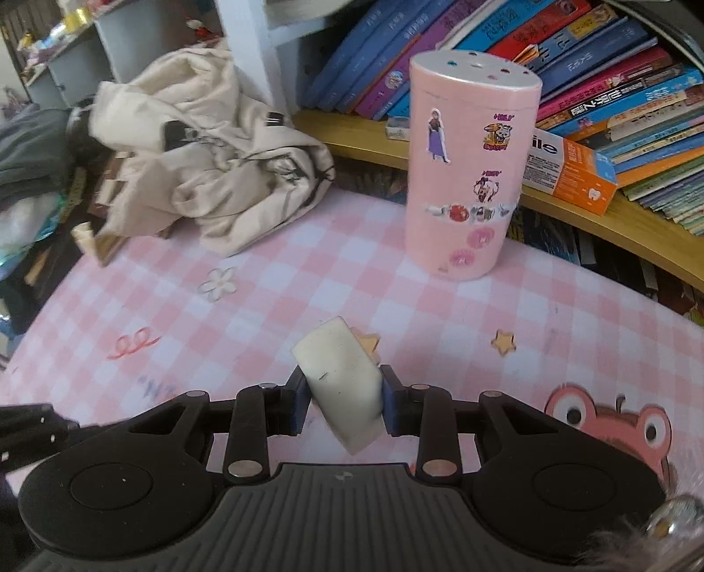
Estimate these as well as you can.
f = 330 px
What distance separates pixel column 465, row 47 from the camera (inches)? I'd estimate 9.5 inches.
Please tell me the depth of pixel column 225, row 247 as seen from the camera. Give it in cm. It's roughly 30.6 centimetres from the lens.
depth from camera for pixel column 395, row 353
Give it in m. Its depth is about 0.236 metres.
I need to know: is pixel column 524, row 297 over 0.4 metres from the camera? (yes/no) No
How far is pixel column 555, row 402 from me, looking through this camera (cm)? 19.8 centimetres.
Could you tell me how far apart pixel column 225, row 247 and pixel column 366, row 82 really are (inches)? It comes to 9.4 inches.
